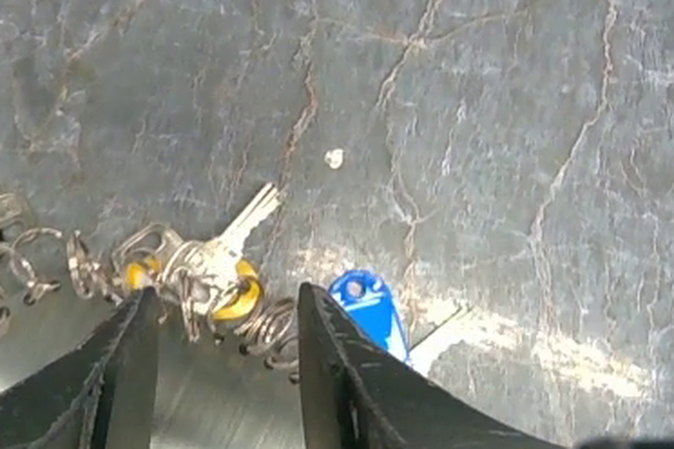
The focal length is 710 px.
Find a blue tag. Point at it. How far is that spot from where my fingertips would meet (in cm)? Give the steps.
Where the fingertips would meet: pixel (227, 302), depth ≈ 14.9 cm
Blue tag: pixel (359, 292), depth ≈ 24.5 cm
Forward = object depth - fingertip depth = 24.5 - 14.9 = 9.6 cm
Right of the fingertips ≈ 4.5 cm
Down from the fingertips ≈ 0.9 cm
Straight-line distance = √(forward² + right² + down²) = √(9.6² + 4.5² + 0.9²) = 10.6 cm
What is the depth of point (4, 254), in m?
0.25
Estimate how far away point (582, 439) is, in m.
0.24
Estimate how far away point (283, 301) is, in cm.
24.5
